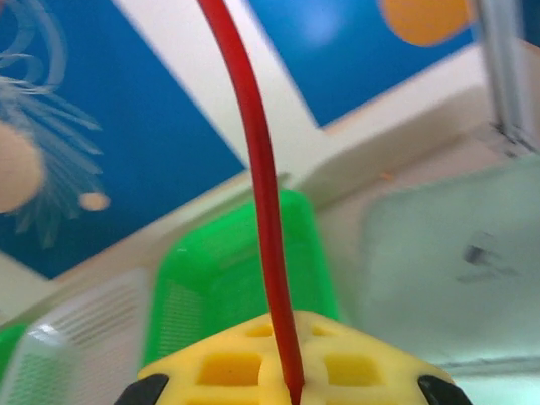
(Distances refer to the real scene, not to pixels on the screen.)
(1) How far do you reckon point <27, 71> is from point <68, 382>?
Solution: Roughly 506mm.
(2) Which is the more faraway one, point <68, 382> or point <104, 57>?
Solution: Point <68, 382>.
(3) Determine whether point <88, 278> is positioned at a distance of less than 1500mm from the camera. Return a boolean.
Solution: True
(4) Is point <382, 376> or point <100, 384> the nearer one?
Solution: Point <382, 376>.
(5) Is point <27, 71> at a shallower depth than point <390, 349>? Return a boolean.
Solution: False
